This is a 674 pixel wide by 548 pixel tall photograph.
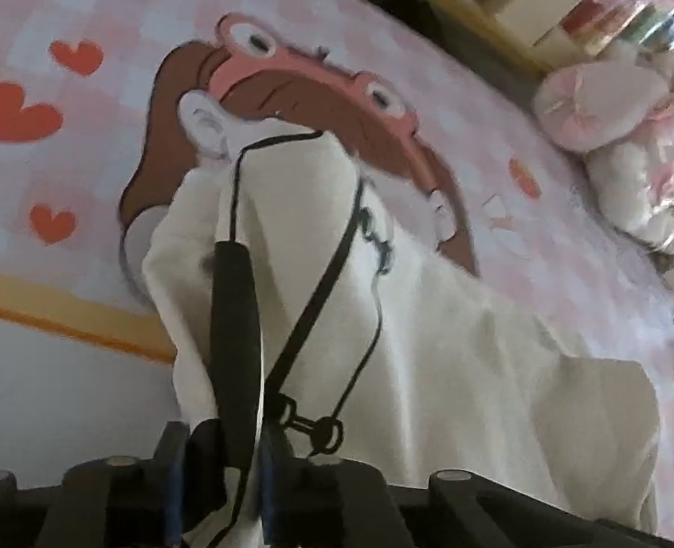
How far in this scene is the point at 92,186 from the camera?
0.20 m

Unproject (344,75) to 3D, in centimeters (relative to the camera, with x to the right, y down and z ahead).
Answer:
(0.7, -12.1, 35.1)

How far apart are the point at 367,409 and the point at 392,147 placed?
209 mm

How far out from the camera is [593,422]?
0.24 metres

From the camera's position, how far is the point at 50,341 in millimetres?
165

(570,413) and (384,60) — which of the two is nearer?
(570,413)

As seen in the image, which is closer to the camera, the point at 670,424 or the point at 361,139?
the point at 361,139

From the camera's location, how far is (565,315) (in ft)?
1.24

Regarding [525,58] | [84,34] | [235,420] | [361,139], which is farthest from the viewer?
[525,58]

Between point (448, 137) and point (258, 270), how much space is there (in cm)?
27.2

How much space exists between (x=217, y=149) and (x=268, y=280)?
115mm

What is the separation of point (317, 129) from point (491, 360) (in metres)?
0.15

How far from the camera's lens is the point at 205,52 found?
281mm

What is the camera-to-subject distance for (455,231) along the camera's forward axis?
0.34m

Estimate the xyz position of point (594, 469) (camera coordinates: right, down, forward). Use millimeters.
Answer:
(114, 82, 232)

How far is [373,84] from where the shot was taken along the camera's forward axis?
1.201 feet

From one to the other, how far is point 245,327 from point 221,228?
34 millimetres

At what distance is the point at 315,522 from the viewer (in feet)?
0.31

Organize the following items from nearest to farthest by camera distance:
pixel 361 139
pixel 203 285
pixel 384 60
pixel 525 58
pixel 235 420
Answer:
1. pixel 235 420
2. pixel 203 285
3. pixel 361 139
4. pixel 384 60
5. pixel 525 58

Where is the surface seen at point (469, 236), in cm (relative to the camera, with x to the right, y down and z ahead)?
(7.8, -2.2, 34.4)

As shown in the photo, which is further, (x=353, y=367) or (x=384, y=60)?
(x=384, y=60)

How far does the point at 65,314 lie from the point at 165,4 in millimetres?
191

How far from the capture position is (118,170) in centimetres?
21.2
